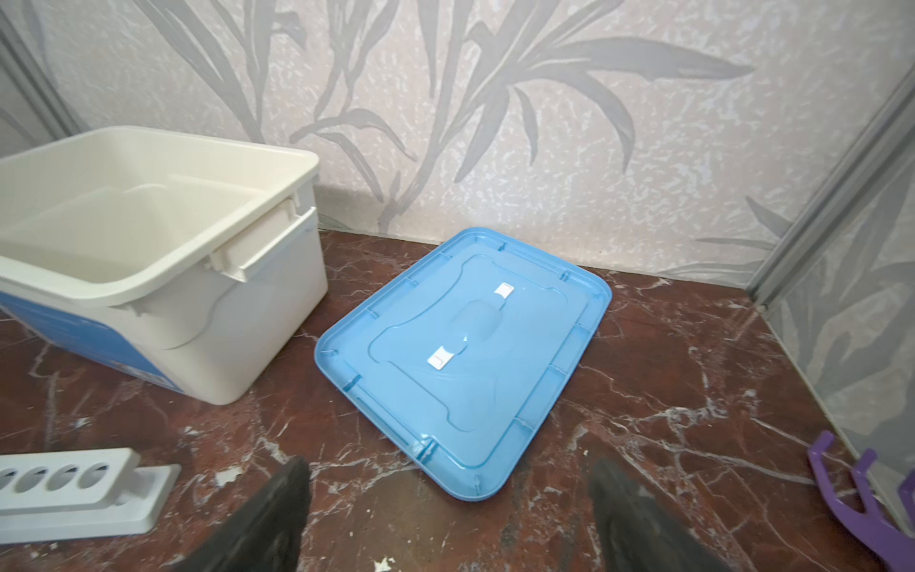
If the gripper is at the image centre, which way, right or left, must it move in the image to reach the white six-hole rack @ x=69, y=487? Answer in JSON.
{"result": "left"}
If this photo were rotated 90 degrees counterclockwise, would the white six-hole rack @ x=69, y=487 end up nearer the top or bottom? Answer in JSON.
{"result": "bottom"}
